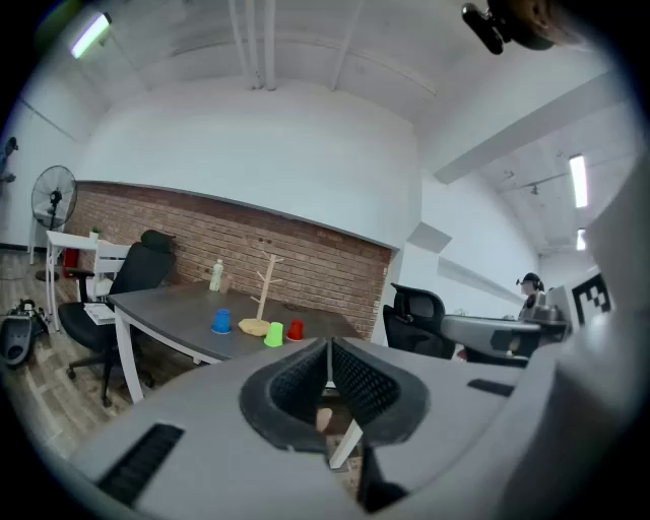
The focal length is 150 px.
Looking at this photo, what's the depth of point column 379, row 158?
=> 1.3 metres
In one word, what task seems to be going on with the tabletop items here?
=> Hanging
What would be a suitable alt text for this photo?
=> A fisheye view from a gripper shows a dark table with colorful cups and a wooden stand in a room with a brick wall.
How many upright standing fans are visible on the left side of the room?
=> There is one standing fan.
